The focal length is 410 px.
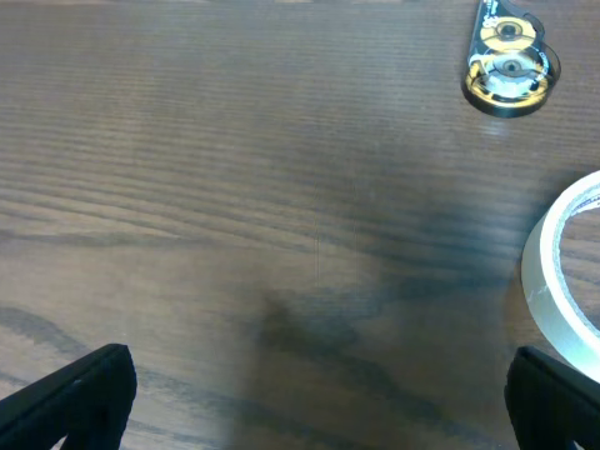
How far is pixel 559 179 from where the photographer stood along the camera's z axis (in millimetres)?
189

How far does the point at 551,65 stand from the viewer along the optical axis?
206 millimetres

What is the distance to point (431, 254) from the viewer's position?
18.4cm

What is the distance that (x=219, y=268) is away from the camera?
200 mm

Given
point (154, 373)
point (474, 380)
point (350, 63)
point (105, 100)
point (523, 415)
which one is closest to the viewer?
point (523, 415)

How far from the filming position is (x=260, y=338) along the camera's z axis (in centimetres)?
18.2

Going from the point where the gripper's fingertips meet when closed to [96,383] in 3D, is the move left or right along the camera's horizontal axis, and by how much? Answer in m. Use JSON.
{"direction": "left", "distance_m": 0.045}

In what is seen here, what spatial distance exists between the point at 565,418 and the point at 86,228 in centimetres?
22.6

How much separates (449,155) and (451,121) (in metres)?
0.02

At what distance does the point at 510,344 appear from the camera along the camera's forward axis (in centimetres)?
16.2

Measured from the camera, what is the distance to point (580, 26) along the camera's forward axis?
22.7 cm

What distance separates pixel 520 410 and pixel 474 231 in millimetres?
110

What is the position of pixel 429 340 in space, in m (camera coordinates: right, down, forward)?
(0.055, 0.049, 0.168)

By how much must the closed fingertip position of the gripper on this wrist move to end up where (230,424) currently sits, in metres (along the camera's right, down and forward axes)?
(-0.032, 0.048, 0.073)

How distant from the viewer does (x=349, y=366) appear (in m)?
0.17

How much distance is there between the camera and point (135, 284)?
204 mm

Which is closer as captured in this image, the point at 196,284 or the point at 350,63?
the point at 196,284

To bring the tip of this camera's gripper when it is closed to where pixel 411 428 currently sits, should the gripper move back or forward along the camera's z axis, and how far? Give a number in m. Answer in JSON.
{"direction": "forward", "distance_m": 0.061}

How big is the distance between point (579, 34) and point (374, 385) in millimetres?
227

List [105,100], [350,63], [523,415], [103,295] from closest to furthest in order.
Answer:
[523,415]
[103,295]
[350,63]
[105,100]

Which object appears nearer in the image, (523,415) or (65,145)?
(523,415)

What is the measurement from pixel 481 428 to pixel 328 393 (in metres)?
0.06

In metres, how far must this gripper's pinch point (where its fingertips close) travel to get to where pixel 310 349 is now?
0.08

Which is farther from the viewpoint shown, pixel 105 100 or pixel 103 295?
pixel 105 100

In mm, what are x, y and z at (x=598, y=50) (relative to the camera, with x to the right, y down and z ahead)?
(167, -98, 218)

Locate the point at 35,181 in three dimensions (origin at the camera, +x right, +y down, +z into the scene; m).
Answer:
(-0.156, -0.026, 0.245)

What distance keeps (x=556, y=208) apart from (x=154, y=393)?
0.607 ft
